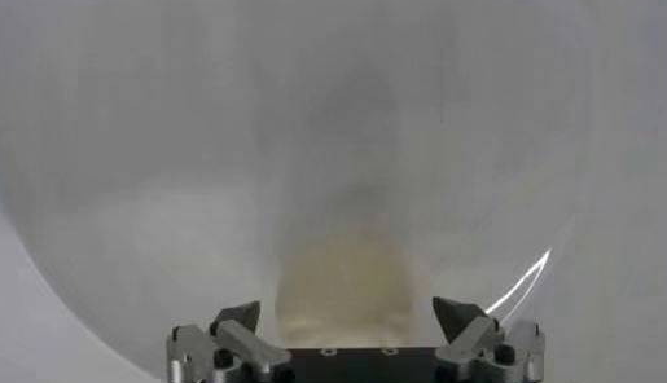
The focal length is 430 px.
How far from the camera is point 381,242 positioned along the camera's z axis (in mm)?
250

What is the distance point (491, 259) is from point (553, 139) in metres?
0.08

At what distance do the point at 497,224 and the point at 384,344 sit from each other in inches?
4.04

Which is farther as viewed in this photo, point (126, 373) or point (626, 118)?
point (626, 118)

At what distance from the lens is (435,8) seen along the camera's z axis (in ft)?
0.77

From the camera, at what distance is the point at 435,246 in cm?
25.7

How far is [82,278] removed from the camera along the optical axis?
22.1 centimetres

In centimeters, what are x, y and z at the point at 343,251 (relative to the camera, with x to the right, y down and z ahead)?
(0.6, 3.5, 24.7)

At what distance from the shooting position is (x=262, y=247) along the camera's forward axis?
0.24 meters

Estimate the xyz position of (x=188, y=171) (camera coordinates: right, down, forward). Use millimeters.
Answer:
(-77, -10, 226)

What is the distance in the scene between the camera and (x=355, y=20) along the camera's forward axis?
0.757 ft

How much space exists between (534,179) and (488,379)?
160mm

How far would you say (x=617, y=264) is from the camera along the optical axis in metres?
0.29

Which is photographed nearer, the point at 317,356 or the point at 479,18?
the point at 317,356

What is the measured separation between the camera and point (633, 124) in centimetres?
27.6

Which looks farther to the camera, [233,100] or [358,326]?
[358,326]

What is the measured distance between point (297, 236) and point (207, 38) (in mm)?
114

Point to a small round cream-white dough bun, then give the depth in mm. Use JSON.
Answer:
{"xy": [346, 289], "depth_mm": 250}
